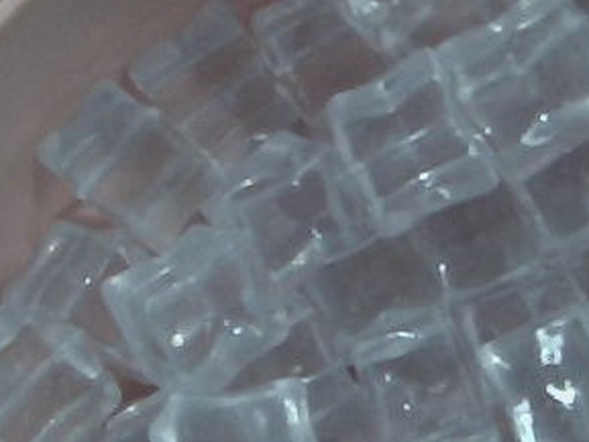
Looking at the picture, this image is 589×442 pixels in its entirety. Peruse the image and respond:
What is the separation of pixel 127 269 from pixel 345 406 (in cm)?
4.7

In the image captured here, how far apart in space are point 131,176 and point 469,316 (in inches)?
2.62

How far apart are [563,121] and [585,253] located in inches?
1.00

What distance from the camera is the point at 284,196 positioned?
176 millimetres

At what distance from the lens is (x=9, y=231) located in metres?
0.173

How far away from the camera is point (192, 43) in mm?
178

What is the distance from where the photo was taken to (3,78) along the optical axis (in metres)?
0.156

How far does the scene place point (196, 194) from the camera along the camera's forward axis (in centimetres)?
17.2

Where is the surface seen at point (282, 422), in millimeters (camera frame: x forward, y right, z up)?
(165, -2, -35)

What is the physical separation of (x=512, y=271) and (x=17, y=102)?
0.303 ft

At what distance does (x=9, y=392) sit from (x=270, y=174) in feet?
0.196

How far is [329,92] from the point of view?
179mm

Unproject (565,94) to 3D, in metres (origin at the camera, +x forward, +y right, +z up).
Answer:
(0.159, 0.046, 0.021)

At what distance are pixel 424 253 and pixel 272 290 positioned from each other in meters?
0.029

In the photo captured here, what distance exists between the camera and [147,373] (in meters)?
0.167

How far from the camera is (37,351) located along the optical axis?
0.167 metres

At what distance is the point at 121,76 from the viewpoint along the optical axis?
176 mm

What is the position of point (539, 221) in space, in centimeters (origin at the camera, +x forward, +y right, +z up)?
(16.9, 4.3, 0.0)
